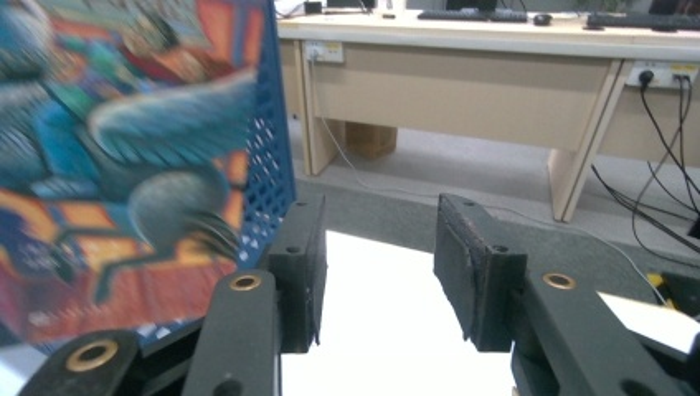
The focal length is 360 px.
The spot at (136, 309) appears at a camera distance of 0.7 ft.
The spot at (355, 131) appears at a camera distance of 6.5 ft.
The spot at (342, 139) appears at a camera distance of 6.7 ft.
